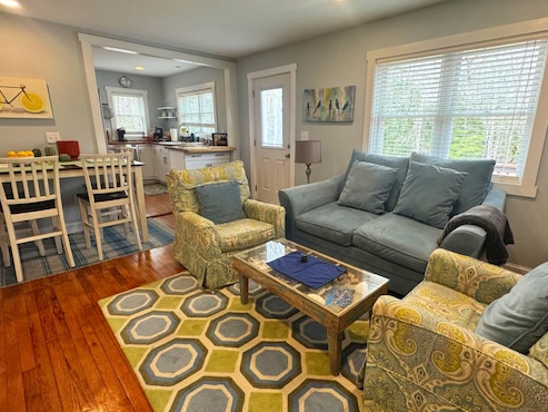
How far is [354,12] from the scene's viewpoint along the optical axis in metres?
2.69

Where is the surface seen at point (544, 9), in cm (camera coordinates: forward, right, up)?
(186, 199, 144)

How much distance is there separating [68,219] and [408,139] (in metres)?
4.00

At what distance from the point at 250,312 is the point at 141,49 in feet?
11.9

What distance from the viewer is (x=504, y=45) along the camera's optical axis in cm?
210

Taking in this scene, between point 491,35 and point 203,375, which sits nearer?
point 203,375

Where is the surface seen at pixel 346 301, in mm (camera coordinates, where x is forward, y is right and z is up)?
(1486, 393, -502)

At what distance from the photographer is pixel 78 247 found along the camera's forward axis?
331 cm

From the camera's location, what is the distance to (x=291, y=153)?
162 inches

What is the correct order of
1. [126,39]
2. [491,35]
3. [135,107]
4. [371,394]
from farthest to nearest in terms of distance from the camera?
[135,107] > [126,39] > [491,35] > [371,394]

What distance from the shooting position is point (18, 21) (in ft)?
10.5

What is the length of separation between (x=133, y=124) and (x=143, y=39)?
3.63m

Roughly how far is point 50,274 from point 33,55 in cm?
231

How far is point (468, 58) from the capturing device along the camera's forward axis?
7.59 ft

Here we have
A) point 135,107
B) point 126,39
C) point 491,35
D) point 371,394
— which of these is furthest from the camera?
point 135,107

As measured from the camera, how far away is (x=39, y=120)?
3.42 meters

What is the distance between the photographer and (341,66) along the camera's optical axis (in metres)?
3.25

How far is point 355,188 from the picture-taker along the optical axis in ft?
8.91

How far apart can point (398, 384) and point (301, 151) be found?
248cm

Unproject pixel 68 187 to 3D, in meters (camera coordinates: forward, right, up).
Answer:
(3.66, -2.37, 0.22)

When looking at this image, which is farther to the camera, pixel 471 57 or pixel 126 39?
pixel 126 39

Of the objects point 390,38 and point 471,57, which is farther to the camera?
point 390,38

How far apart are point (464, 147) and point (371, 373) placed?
2.22 meters
